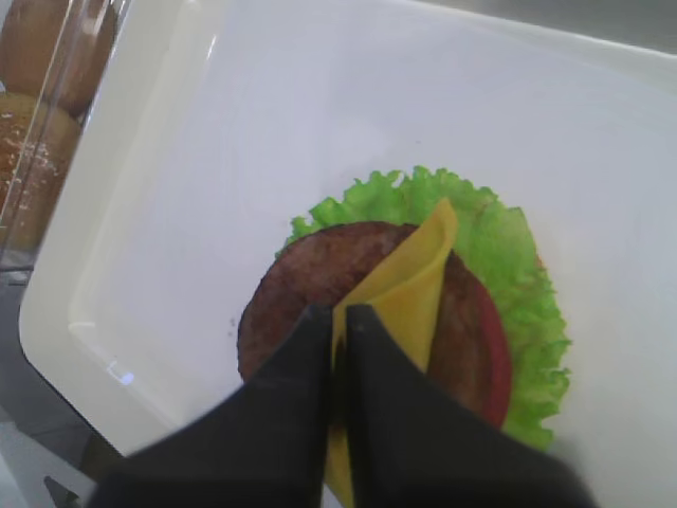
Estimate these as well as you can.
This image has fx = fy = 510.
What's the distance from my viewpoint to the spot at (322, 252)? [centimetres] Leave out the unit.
18.4

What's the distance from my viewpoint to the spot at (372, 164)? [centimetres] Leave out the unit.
22.4

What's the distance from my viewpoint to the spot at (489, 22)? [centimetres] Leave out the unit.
20.7

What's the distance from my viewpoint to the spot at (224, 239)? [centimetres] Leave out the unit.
25.9

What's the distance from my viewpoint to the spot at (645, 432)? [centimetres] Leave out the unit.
16.7

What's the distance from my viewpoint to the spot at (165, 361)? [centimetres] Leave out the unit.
26.9

